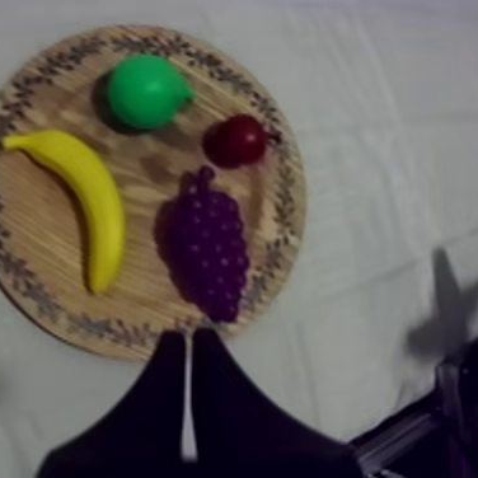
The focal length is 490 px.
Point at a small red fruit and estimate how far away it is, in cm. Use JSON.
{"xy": [234, 140], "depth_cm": 44.7}
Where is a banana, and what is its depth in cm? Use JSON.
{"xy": [54, 146], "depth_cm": 39.8}
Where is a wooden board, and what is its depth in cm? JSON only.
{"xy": [23, 207], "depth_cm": 40.9}
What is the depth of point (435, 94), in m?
0.616
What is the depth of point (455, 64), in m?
0.648
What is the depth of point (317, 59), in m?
0.546
